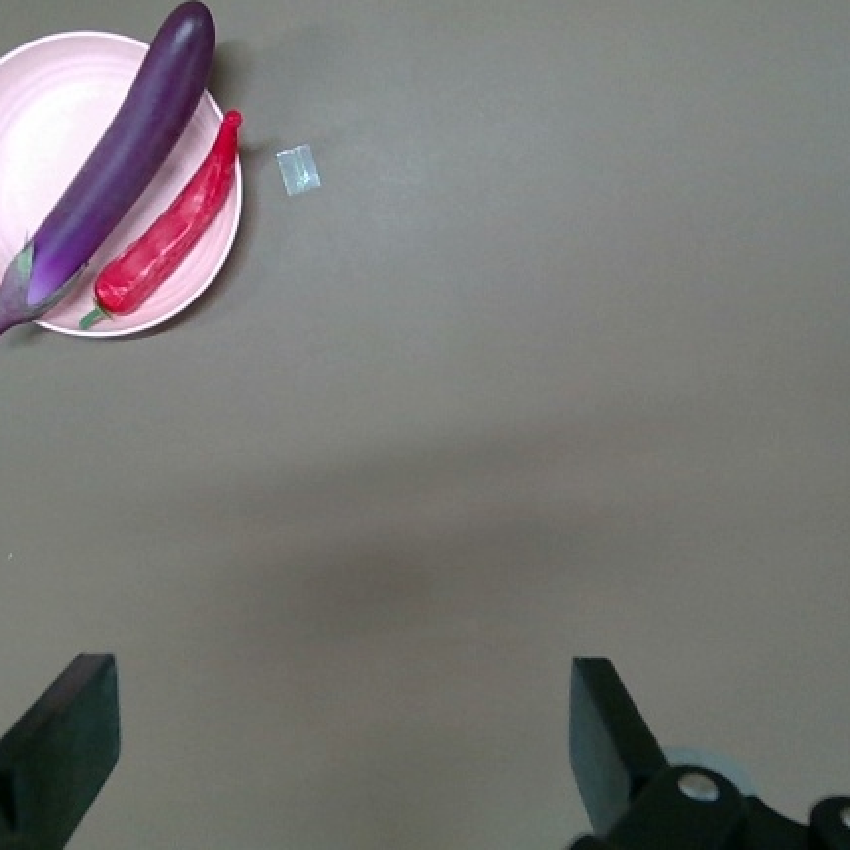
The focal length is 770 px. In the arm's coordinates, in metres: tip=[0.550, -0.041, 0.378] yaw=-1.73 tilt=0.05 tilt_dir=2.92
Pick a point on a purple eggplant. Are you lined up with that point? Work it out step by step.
Purple eggplant: pixel (163, 97)
Where the gripper would land: (383, 396)
Error right in the image ≈ -0.128 m
Error up in the image ≈ 0.194 m
Image right, in the arm's axes = (cos(yaw), sin(yaw)) = (cos(-1.73), sin(-1.73)) = (-0.159, -0.987)
Image up, in the arm's axes = (-sin(yaw), cos(yaw)) = (0.987, -0.159)
Move = error right · image right + error up · image up = -0.128 · (-0.159, -0.987) + 0.194 · (0.987, -0.159) = (0.212, 0.095) m
Goal = tip + move = (0.550, -0.041) + (0.212, 0.095) = (0.762, 0.054) m
Distance to move = √(0.212² + 0.095²) = 0.232 m
Lined up (within 0.02 m)? 0.232 ≥ 0.02, so no
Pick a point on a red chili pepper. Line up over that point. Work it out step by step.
Red chili pepper: pixel (141, 267)
Where the gripper would land: (383, 396)
Error right in the image ≈ -0.158 m
Error up in the image ≈ 0.093 m
Image right, in the arm's axes = (cos(yaw), sin(yaw)) = (cos(-1.73), sin(-1.73)) = (-0.159, -0.987)
Image up, in the arm's axes = (-sin(yaw), cos(yaw)) = (0.987, -0.159)
Move = error right · image right + error up · image up = -0.158 · (-0.159, -0.987) + 0.093 · (0.987, -0.159) = (0.117, 0.141) m
Goal = tip + move = (0.550, -0.041) + (0.117, 0.141) = (0.667, 0.100) m
Distance to move = √(0.117² + 0.141²) = 0.183 m
Lined up before moving (within 0.02 m)? 0.183 ≥ 0.02, so no
